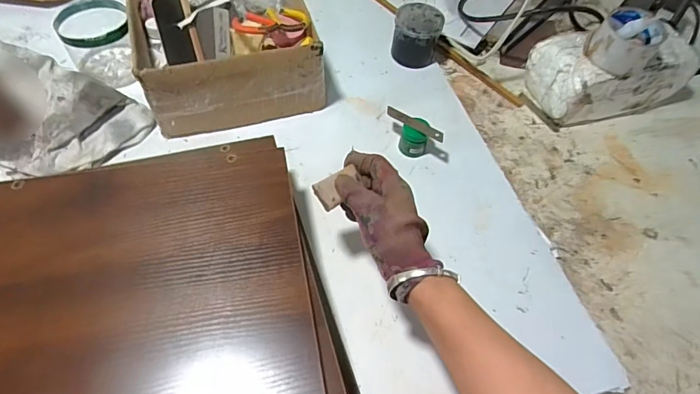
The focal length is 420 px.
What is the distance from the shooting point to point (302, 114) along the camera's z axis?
26.69 inches

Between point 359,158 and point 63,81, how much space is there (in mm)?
516

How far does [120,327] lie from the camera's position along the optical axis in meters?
0.37

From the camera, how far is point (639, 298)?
52.6 cm

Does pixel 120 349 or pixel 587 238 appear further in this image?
pixel 587 238

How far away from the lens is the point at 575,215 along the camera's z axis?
0.62 meters

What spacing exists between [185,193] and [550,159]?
551 millimetres

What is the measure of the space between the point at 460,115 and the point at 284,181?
369 mm

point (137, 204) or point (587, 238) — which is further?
point (587, 238)

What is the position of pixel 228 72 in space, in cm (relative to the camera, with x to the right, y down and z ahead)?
(-16.1, -16.5, 56.0)

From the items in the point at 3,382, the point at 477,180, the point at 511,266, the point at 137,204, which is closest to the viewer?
the point at 3,382

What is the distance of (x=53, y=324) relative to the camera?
1.222ft

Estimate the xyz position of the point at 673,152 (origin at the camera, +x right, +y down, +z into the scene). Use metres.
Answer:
(0.532, -0.074, 0.698)

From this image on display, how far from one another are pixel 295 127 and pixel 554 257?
0.41 metres

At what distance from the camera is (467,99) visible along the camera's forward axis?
747 millimetres

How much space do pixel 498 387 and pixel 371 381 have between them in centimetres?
18.0

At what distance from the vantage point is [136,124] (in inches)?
24.55

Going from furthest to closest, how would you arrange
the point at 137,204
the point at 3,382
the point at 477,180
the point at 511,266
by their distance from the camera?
1. the point at 477,180
2. the point at 511,266
3. the point at 137,204
4. the point at 3,382

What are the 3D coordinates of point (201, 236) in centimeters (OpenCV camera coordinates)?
(-14.9, 4.0, 42.7)

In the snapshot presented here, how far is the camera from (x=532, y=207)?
2.038ft

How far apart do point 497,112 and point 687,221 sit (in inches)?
12.68

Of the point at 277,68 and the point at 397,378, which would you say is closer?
the point at 397,378

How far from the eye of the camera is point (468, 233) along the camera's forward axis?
566mm
